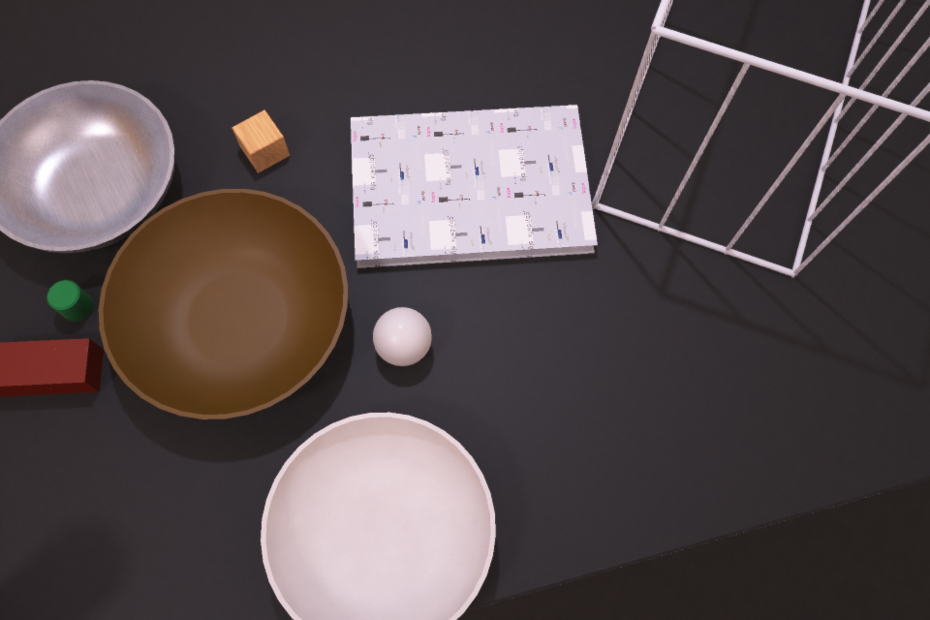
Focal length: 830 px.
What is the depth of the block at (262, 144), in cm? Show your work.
True size ≈ 3.7 cm
Edge pixels: (248, 118), (273, 163)
Apparent size = √((273 − 248)² + (163 − 118)²) = 51 px
Distance = focal length × true size / apparent size = 830 × 3.7 / 51 = 60.2 cm
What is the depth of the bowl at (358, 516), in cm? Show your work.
True size ≈ 14.1 cm
Edge pixels: (263, 516), (494, 516)
Apparent size = 494 − 263 = 231 px
Distance = focal length × true size / apparent size = 830 × 14.1 / 231 = 50.7 cm
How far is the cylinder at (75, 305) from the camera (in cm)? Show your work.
True size ≈ 3.0 cm
Edge pixels: (53, 286), (87, 316)
Apparent size = √((87 − 53)² + (316 − 286)²) = 45 px
Distance = focal length × true size / apparent size = 830 × 3.0 / 45 = 55.3 cm
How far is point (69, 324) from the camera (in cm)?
58.5
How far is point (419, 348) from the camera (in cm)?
55.1
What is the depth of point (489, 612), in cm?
117.8
